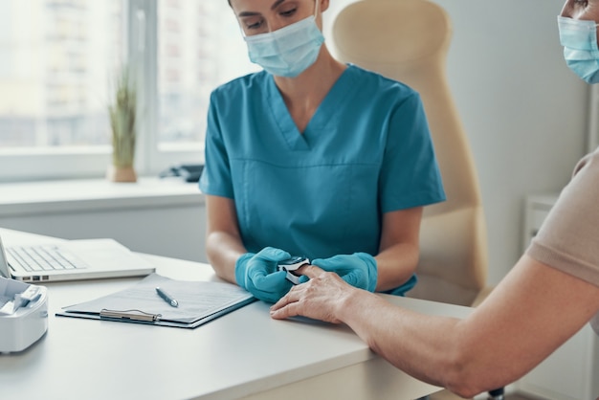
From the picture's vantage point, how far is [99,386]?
3.05 feet

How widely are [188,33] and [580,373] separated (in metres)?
1.79

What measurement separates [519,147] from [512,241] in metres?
0.36

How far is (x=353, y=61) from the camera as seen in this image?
6.43ft

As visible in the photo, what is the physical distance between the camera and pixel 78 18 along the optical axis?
2.65 meters

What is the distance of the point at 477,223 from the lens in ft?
6.21

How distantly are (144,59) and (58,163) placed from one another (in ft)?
1.47

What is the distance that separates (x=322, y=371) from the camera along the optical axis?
40.4 inches

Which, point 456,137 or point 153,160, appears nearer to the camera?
point 456,137

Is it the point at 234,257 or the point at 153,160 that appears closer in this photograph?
the point at 234,257

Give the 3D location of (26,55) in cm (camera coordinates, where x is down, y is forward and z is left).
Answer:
(-45, 255, 86)

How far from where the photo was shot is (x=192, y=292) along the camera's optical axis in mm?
1348

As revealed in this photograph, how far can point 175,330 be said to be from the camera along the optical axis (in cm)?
114

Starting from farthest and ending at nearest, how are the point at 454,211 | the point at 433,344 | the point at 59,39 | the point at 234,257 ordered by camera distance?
1. the point at 59,39
2. the point at 454,211
3. the point at 234,257
4. the point at 433,344

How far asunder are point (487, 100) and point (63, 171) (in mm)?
1529

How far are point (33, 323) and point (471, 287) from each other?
3.60 feet

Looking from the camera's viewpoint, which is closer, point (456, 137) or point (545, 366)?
point (456, 137)

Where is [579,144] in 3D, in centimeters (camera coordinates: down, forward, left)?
(-22, 328, -113)

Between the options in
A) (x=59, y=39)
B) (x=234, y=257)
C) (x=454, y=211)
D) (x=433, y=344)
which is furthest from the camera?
(x=59, y=39)

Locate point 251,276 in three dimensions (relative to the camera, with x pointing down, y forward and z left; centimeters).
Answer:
(12, 132, 8)

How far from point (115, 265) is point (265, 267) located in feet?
1.12

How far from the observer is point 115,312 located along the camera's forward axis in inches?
47.1

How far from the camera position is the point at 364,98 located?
1.71m
